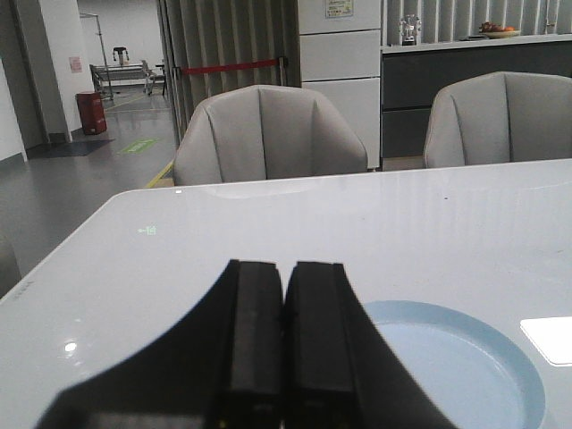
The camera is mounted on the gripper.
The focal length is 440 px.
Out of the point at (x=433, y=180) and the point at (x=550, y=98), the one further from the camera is the point at (x=550, y=98).
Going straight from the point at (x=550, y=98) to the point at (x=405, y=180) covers 19.5 inches.
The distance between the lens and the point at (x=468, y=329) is 15.9 inches.
